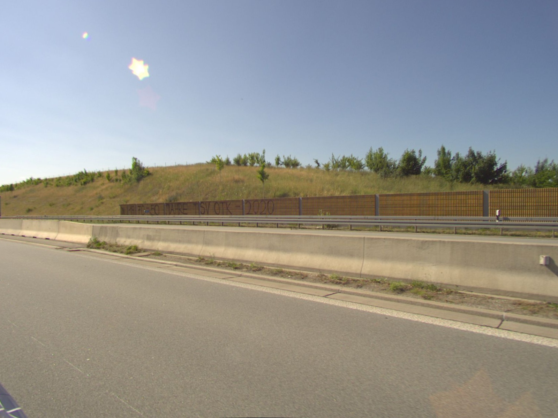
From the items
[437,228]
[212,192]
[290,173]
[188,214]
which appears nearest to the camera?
[437,228]

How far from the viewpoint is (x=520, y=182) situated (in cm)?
4411

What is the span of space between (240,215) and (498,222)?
62.7 feet

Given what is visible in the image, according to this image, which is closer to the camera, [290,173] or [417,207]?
[417,207]

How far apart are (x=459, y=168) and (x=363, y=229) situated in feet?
71.6

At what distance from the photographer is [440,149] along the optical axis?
42.7 metres

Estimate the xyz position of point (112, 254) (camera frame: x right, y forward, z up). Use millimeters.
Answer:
(-5673, 11556, -1511)

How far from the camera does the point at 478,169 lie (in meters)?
36.2

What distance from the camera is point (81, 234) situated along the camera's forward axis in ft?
50.5

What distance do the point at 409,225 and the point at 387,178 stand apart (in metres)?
23.7

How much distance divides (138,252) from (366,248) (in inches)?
316

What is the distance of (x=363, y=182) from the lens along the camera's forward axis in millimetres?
38939

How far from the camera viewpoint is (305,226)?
2611 centimetres

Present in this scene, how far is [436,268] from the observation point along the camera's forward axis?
20.9 ft

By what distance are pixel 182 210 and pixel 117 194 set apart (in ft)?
107

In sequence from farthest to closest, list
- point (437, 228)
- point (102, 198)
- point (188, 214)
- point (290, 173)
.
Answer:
point (102, 198)
point (290, 173)
point (188, 214)
point (437, 228)

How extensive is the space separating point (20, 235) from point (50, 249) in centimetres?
963

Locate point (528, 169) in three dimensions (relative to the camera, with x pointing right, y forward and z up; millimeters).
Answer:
(28271, 41059, 4356)

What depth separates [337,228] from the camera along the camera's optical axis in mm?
23594

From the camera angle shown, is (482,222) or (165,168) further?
(165,168)

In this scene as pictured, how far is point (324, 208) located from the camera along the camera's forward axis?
2518cm

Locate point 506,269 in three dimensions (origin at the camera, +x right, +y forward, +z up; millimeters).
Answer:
(3636, 5782, -937)
